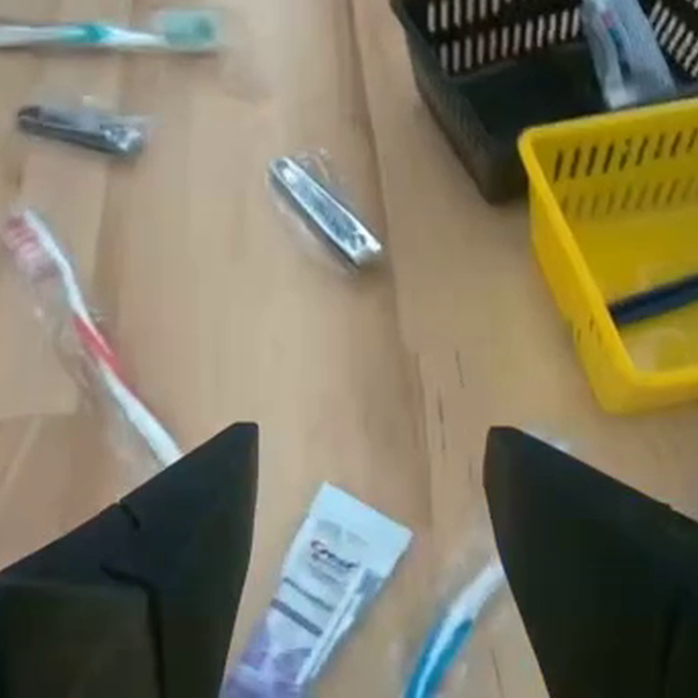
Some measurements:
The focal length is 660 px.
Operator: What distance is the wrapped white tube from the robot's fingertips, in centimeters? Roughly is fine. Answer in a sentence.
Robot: I estimate 13 cm.
